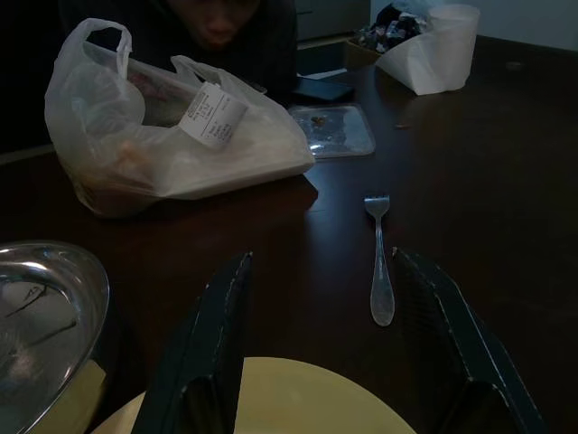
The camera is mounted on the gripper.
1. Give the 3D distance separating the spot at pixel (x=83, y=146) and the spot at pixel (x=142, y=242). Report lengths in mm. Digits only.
109
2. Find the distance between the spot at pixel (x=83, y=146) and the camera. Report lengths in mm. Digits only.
355
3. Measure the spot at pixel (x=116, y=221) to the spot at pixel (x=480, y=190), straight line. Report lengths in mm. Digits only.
375
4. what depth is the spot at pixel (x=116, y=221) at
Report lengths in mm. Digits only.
386
